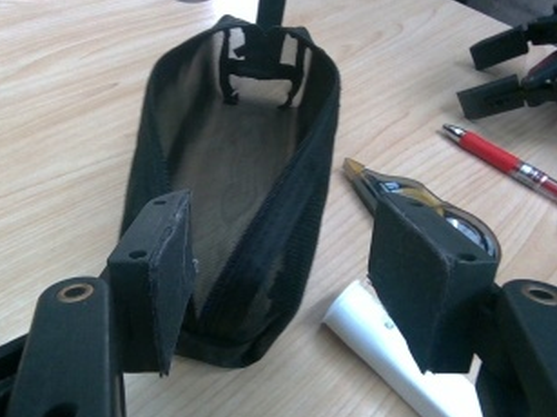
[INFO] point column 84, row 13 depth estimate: 35.7 centimeters.
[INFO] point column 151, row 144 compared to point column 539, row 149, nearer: Point column 151, row 144.
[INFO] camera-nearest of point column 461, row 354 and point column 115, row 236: Point column 461, row 354.
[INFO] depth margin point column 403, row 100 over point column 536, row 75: 4.8 centimeters.
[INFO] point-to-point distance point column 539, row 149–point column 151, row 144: 28.9 centimeters.
